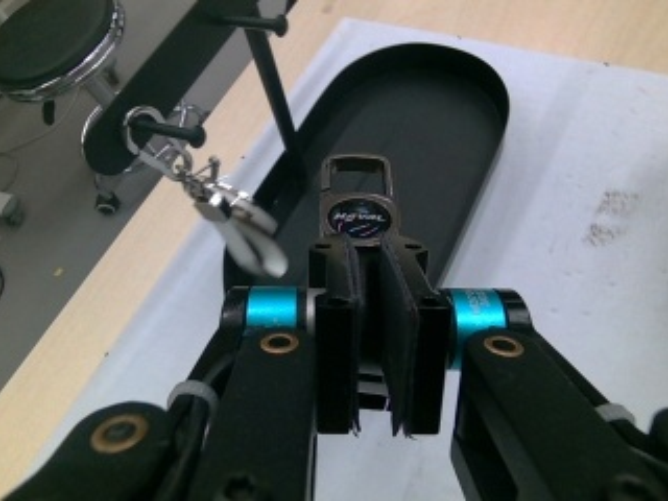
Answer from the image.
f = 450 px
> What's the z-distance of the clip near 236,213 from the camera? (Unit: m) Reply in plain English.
The clip near 236,213 sits 0.257 m from the camera.
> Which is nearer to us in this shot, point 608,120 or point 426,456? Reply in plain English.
Comparing point 608,120 with point 426,456, the nearer to the camera is point 426,456.
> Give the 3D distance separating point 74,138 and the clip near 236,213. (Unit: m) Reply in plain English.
The straight-line distance between point 74,138 and the clip near 236,213 is 1.421 m.
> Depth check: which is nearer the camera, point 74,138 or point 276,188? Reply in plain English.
Checking point 74,138 against point 276,188, the one with less depth is point 276,188.
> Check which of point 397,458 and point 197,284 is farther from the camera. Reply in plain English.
Of point 397,458 and point 197,284, the more remote from the camera is point 197,284.
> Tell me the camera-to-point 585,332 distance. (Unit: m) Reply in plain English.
The range from the camera to point 585,332 is 0.293 m.
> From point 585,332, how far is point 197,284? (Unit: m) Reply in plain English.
A string stretched from point 585,332 to point 197,284 would measure 0.279 m.
